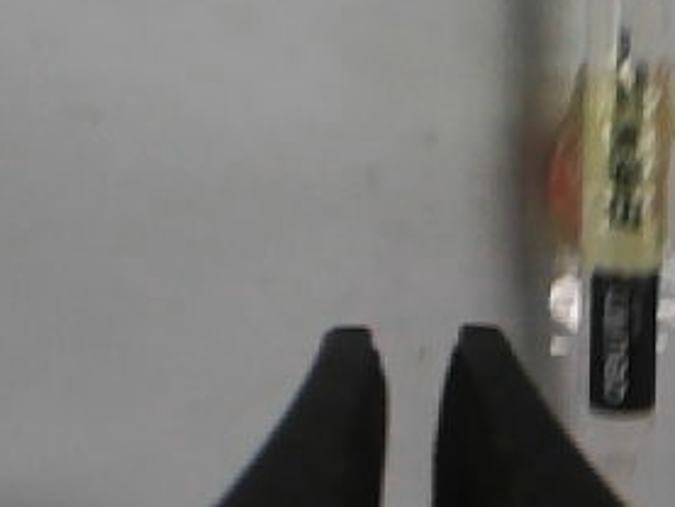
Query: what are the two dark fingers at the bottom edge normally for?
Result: They're for gripping and picking up objects.
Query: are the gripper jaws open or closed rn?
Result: They're open, with a gap between the two tips.
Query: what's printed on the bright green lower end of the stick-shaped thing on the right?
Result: Lower end is black, with pale lettering.
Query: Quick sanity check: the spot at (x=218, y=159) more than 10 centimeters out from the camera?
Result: Yes.
